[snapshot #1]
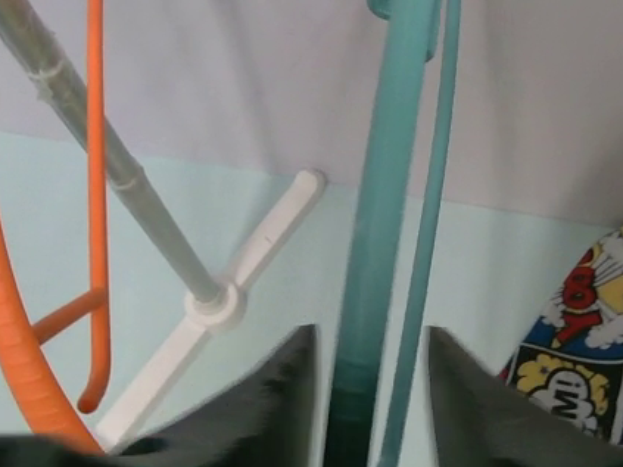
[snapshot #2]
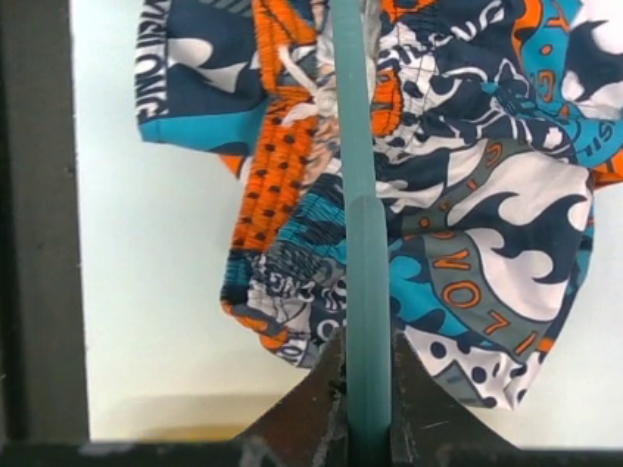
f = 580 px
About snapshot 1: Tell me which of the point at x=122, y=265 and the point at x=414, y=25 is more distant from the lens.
the point at x=122, y=265
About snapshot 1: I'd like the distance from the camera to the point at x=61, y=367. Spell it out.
sixty-two centimetres
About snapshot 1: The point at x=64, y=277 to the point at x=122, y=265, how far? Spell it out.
seven centimetres
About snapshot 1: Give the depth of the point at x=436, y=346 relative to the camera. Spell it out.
thirteen centimetres
